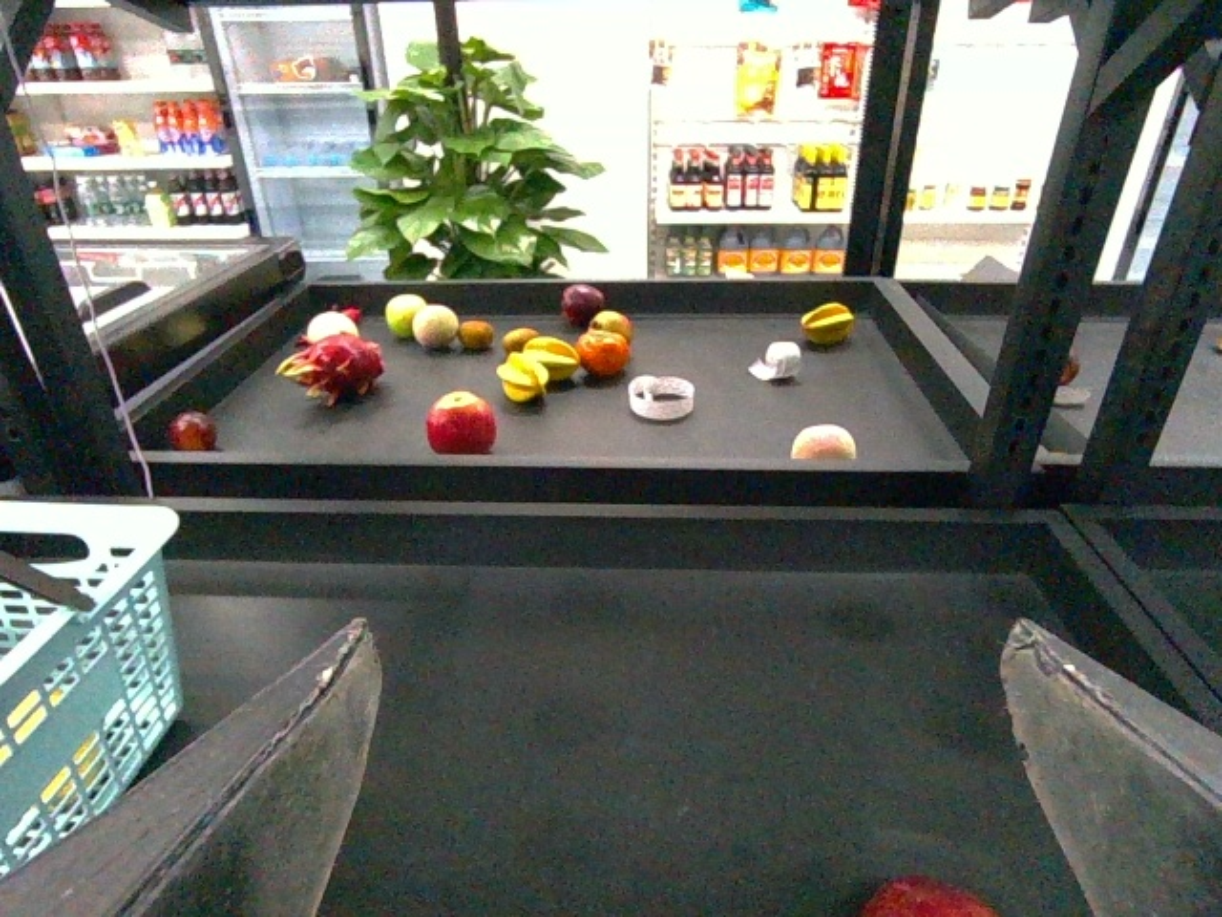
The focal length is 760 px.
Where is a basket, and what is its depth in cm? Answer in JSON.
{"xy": [90, 692], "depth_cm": 52.7}
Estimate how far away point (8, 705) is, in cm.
43.7
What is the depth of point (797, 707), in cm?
65.7
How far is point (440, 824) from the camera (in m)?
0.57
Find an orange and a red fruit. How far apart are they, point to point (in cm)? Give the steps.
Orange: pixel (604, 352), depth ≈ 122.9 cm
Red fruit: pixel (340, 363), depth ≈ 116.4 cm
Difference in the image plane ≈ 40.5 cm
Depth difference = 122.9 − 116.4 = 6.5 cm
Total distance = √(difference in the image plane² + depth difference²) = √(40.5² + 6.5²) = 41.0 cm
